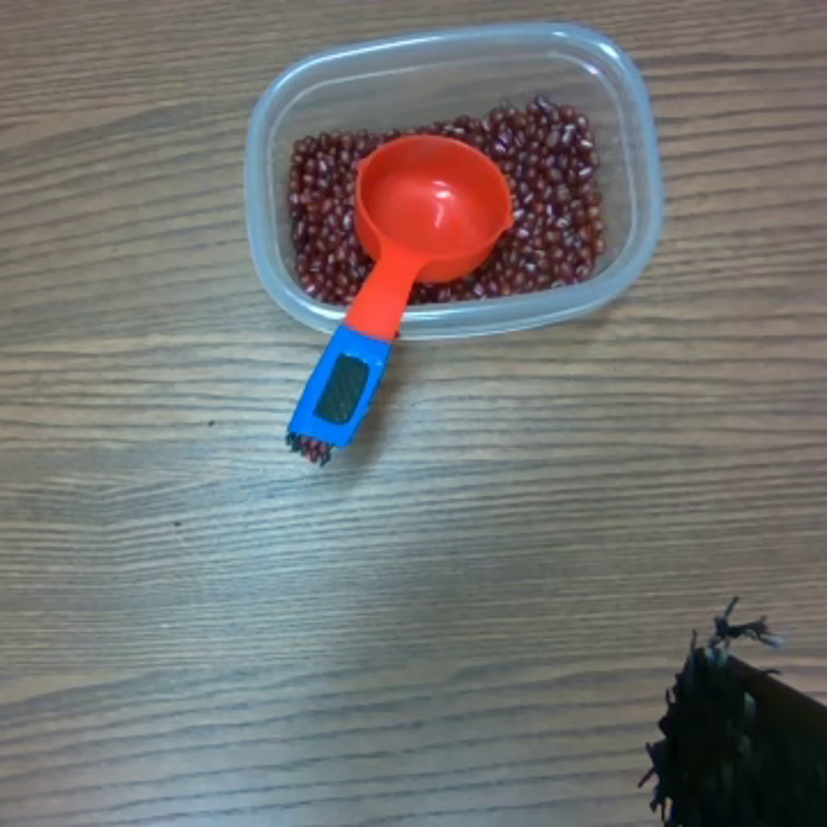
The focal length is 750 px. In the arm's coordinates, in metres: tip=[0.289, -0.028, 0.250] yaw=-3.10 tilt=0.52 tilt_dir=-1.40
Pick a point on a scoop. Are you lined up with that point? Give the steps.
Scoop: pixel (435, 207)
Going straight down, the gripper lands at: (359, 529)
Offset right in the image ≈ 0.035 m
Offset up in the image ≈ 0.145 m
Image right, in the arm's axes = (cos(yaw), sin(yaw)) = (cos(-3.10), sin(-3.10)) = (-0.999, -0.042)
Image up, in the arm's axes = (-sin(yaw), cos(yaw)) = (0.042, -0.999)
Move = offset right × image right + offset up × image up = 0.035 × (-0.999, -0.042) + 0.145 × (0.042, -0.999) = (-0.029, -0.146) m
Target = tip + move = (0.289, -0.028) + (-0.029, -0.146) = (0.260, -0.174) m
Length of the move = √((-0.029)² + (-0.146)²) = 0.149 m
Lined up (within 0.02 m)? 0.149 ≥ 0.02, so no
